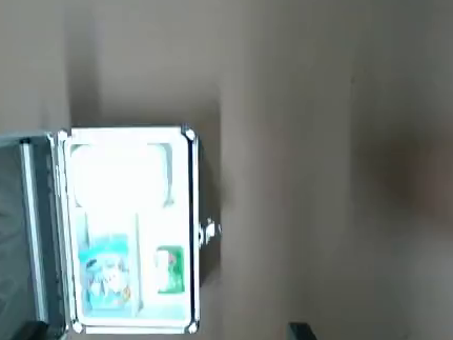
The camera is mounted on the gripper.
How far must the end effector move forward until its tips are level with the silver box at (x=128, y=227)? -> About 0.359 m.
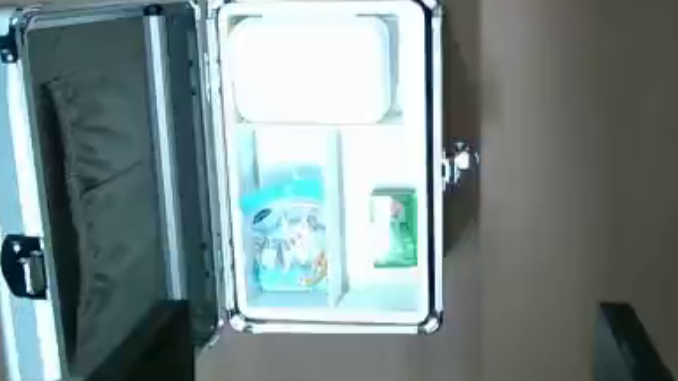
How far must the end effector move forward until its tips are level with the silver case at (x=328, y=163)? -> About 0.359 m.
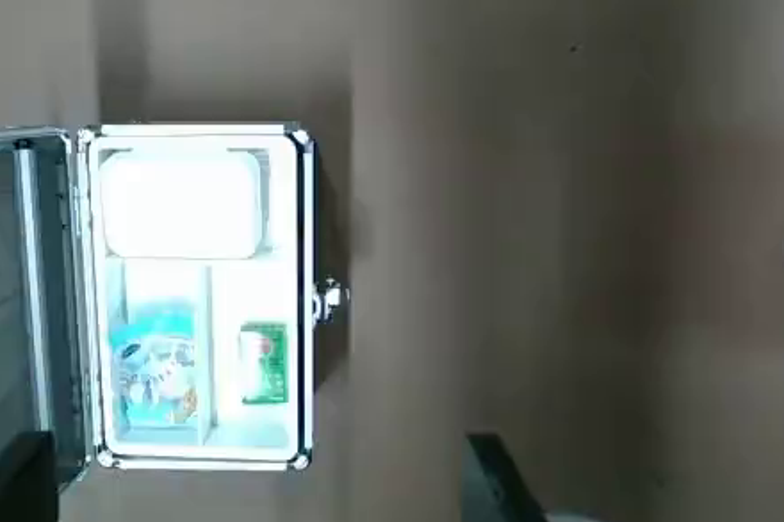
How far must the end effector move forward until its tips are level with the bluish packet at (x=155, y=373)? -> About 0.363 m.
